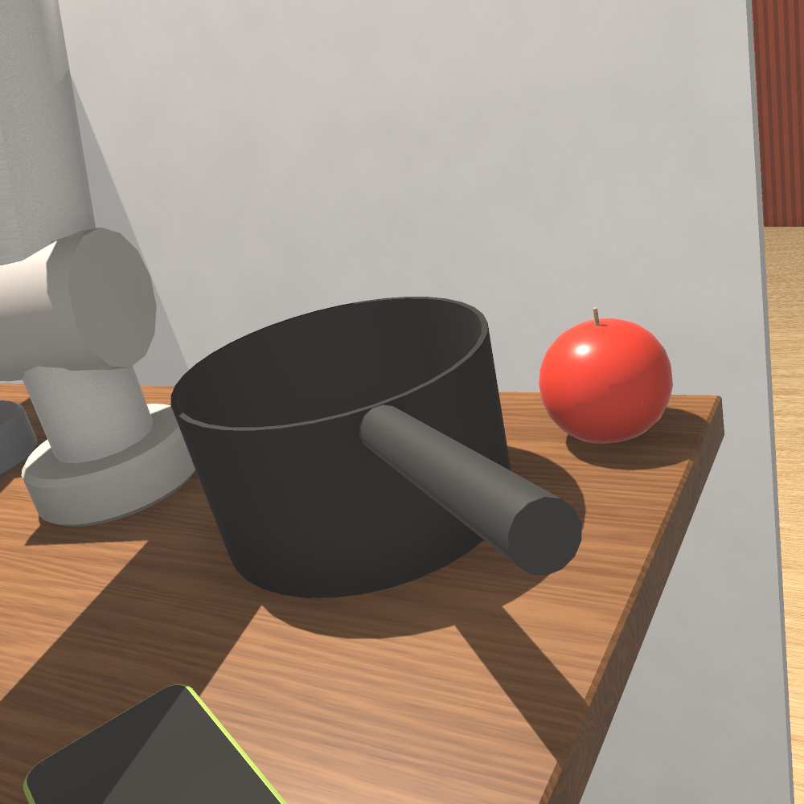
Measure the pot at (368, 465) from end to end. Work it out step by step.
Physical span ≈ 15.7 cm
Edges: (217, 524), (502, 414)
Span in pixels = √((502 − 217)² + (524 − 414)²) = 305 px
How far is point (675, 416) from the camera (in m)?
0.527
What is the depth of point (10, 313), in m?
0.518
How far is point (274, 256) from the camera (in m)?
0.784
